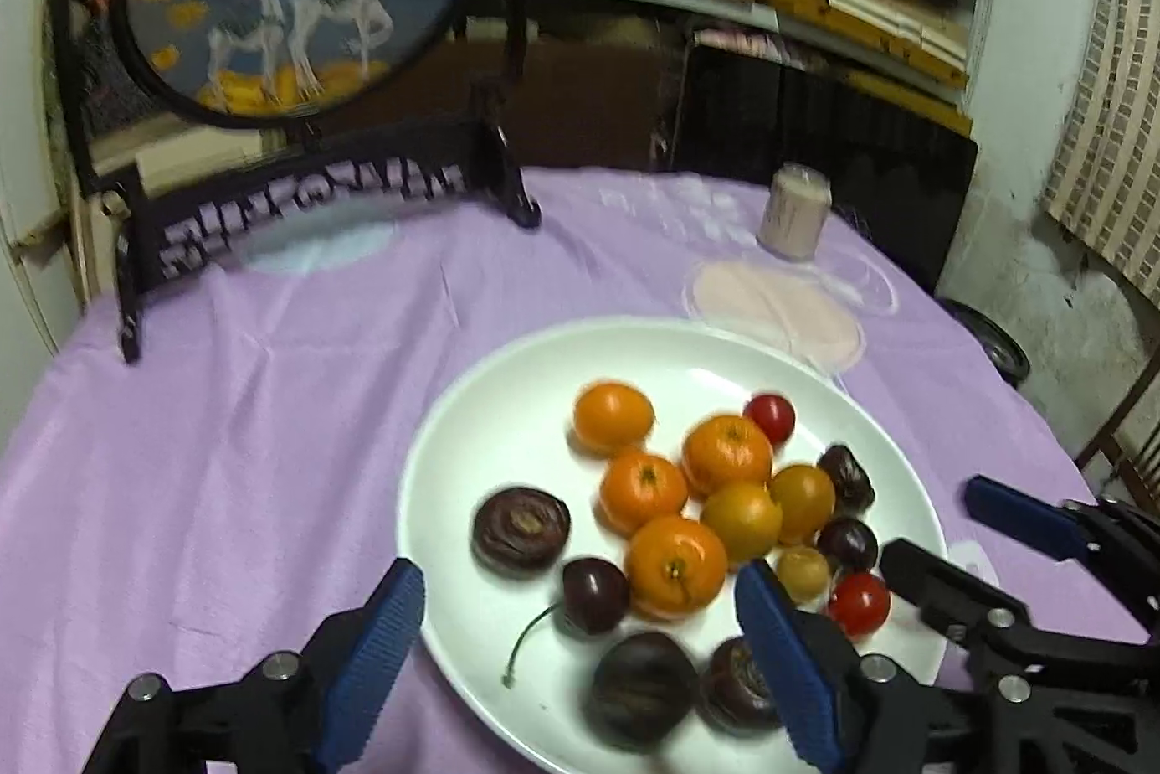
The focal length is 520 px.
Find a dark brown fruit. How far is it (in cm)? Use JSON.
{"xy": [519, 534], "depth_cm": 19.6}
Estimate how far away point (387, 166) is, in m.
0.401
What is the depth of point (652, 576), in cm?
18.1
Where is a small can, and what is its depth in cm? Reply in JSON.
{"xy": [803, 197], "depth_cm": 43.5}
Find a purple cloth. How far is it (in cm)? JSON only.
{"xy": [175, 515], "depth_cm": 20.2}
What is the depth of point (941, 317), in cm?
43.3
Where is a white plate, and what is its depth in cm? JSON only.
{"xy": [495, 431], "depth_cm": 24.6}
